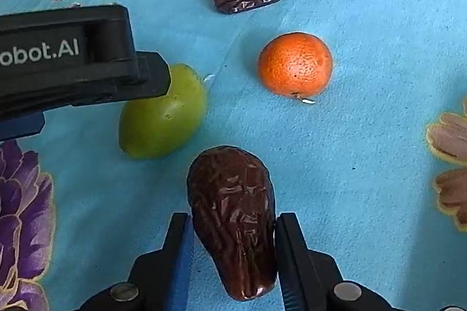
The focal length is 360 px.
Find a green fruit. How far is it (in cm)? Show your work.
Location: (157, 125)
Endpoints: (123, 151), (203, 83)
Span in the image = sqrt((203 - 123)^2 + (151 - 83)^2) = 105 px
Actual span: about 5.2 cm
Distance = focal length * actual span / span in the image = 360 * 5.2 / 105 = 17.8 cm
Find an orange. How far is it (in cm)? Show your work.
Location: (296, 63)
Endpoints: (259, 55), (331, 72)
Span in the image = sqrt((331 - 259)^2 + (72 - 55)^2) = 74 px
Actual span: about 3.4 cm
Distance = focal length * actual span / span in the image = 360 * 3.4 / 74 = 16.5 cm
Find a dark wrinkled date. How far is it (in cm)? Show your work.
Location: (230, 184)
Endpoints: (221, 146), (251, 299)
Span in the image = sqrt((251 - 221)^2 + (299 - 146)^2) = 156 px
Actual span: about 5.3 cm
Distance = focal length * actual span / span in the image = 360 * 5.3 / 156 = 12.2 cm
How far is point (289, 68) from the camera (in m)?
0.158
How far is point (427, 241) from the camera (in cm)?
12.1
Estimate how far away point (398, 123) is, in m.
0.154
